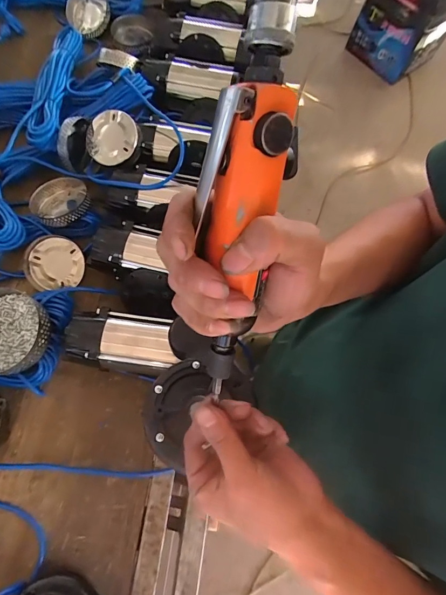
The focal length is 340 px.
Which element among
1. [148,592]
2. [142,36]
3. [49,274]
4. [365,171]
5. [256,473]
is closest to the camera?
[256,473]

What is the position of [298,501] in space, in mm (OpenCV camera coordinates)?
(53, 149, 258)

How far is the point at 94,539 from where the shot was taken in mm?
516

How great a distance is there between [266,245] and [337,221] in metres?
1.956

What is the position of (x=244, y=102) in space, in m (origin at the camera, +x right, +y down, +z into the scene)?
(0.009, -0.093, 0.164)

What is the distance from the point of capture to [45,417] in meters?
0.554

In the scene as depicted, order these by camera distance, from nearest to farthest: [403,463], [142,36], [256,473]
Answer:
1. [256,473]
2. [403,463]
3. [142,36]

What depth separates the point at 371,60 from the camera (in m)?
2.243

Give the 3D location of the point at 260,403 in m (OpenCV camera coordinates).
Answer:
(0.039, 0.118, 0.392)

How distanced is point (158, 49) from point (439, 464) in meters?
0.883

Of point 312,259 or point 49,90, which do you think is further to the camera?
point 49,90

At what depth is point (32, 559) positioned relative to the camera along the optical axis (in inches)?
19.45

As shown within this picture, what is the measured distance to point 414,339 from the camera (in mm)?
306

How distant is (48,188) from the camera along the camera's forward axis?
0.631m

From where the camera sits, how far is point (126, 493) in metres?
0.536

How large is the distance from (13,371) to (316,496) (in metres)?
0.466

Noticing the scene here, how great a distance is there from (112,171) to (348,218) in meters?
1.676

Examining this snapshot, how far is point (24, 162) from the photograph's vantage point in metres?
0.634

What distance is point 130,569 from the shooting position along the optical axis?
0.512 metres

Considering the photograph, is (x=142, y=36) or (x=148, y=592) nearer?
(x=148, y=592)

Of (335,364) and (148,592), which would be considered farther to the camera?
(148,592)

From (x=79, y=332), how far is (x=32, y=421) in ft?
0.606

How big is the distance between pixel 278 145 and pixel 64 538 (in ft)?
2.046
